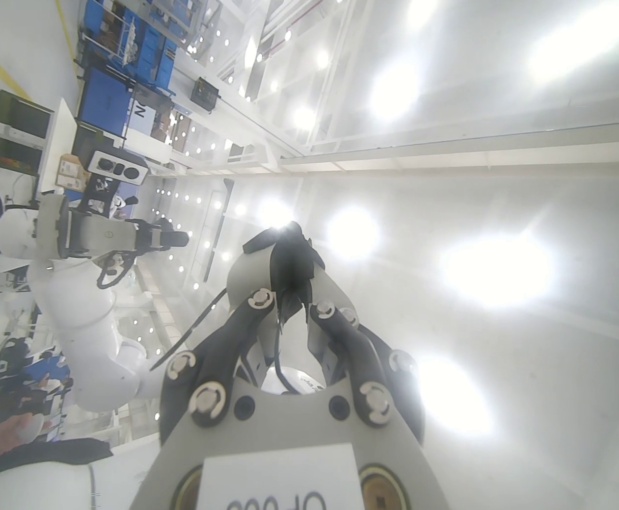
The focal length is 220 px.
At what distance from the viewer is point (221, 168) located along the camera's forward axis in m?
6.144

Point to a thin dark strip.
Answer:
(191,333)

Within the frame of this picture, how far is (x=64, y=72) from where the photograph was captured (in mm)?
3098

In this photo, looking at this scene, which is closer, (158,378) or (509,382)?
(158,378)

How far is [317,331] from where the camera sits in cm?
9.1

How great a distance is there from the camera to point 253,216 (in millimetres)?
6108

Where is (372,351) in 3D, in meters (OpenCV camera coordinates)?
(0.021, 0.033, 0.077)

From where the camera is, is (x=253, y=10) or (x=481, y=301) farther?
(x=253, y=10)

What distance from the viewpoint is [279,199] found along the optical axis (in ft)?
19.703

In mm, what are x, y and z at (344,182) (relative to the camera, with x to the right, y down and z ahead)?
(839, -1775, 5374)

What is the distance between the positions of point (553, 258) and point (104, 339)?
5.600 m

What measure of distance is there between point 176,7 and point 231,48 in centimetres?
172.1

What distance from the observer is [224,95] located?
4899 mm

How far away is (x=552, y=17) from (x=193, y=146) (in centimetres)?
767.6

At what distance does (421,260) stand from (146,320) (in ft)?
24.491

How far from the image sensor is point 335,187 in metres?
5.464

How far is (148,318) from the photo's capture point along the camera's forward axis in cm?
623.9

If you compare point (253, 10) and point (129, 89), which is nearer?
point (129, 89)
